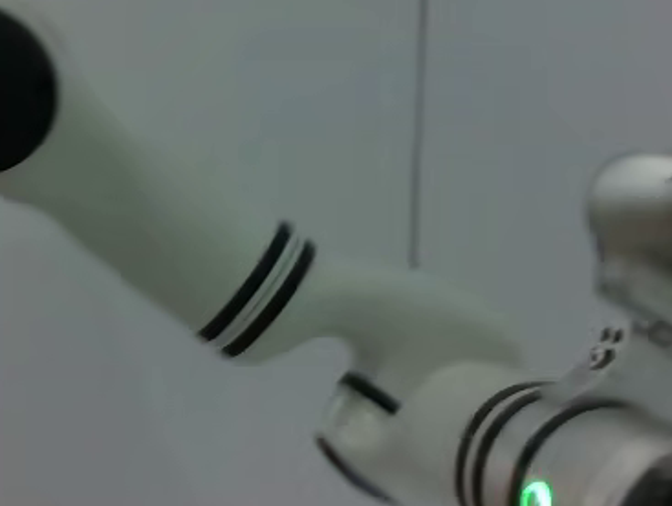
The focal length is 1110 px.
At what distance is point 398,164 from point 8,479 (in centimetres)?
32.2

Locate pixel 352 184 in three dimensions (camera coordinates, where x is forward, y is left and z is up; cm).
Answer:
(70.9, -1.1, 4.4)

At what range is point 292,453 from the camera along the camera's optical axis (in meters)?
0.717

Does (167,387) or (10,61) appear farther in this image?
(167,387)

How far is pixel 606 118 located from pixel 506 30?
0.084 m

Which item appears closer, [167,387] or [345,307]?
[345,307]

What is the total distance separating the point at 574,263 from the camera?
722 mm

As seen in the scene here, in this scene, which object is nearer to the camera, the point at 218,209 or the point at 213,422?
the point at 218,209

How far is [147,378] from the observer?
707mm

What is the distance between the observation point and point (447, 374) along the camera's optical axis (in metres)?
0.470

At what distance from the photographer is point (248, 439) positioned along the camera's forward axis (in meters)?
0.714

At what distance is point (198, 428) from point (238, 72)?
22.9 cm

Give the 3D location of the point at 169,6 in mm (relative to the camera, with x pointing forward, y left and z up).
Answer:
(691, 105, 155)

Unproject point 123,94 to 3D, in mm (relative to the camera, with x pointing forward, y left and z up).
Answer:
(693, 134, 101)

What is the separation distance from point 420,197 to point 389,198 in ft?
0.065

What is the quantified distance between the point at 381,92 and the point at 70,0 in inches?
8.06

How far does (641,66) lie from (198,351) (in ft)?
1.090

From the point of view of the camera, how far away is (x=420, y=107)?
0.708 m

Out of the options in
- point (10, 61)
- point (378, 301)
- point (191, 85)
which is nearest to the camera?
point (10, 61)

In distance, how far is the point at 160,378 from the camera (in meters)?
0.708

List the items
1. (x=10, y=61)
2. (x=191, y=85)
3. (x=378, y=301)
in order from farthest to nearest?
(x=191, y=85), (x=378, y=301), (x=10, y=61)

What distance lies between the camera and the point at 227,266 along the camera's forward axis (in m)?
0.432

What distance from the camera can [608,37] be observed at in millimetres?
713
